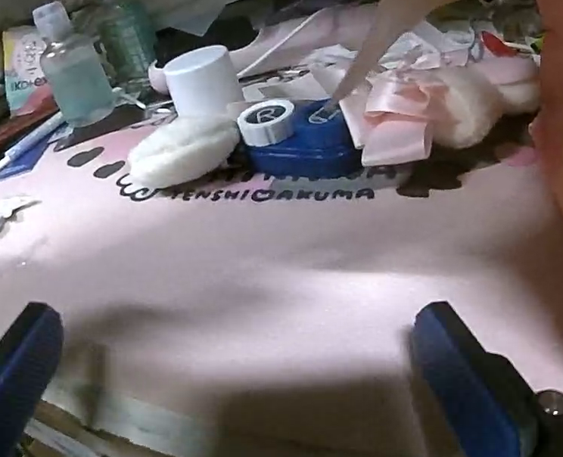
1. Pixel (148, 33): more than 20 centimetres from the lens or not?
Yes.
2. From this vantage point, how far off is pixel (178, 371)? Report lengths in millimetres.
The depth is 145 millimetres.
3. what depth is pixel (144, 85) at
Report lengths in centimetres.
Approximately 37.4 centimetres.
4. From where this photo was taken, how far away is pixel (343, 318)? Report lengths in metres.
Around 0.147 metres.
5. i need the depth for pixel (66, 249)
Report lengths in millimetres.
Estimated at 216 millimetres.
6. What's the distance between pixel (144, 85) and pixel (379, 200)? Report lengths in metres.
Around 0.270 metres.
